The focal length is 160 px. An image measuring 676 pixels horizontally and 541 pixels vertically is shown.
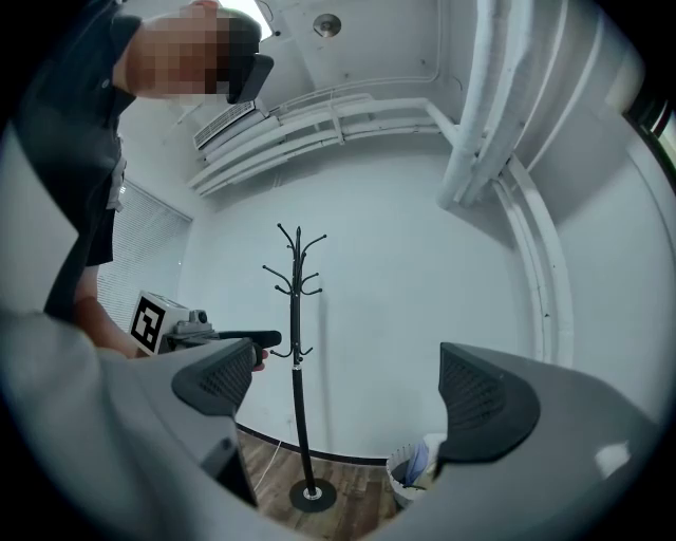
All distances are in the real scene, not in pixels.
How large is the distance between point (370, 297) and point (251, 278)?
1.112 m

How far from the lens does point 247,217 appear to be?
169.0 cm

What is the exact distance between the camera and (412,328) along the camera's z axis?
0.968 meters

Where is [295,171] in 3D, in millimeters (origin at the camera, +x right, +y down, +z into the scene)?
(-533, -1110, 1685)

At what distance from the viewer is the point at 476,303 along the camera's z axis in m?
0.885

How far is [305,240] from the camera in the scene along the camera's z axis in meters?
1.369

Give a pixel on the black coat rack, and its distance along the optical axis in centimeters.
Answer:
[298, 348], 74.5 centimeters

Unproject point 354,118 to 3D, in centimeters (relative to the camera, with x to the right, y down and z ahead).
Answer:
(12.7, -136.3, 116.7)

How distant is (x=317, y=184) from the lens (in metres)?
1.527

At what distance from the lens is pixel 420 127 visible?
1069mm

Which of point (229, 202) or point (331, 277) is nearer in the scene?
point (331, 277)

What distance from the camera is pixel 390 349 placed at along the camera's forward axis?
3.178 feet

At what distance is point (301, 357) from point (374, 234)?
3.211ft

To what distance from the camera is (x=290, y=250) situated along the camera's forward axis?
1378 millimetres

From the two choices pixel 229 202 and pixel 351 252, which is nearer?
pixel 351 252

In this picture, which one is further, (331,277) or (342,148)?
(342,148)

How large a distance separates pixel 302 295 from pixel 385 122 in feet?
5.389

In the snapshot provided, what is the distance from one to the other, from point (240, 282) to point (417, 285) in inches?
62.74
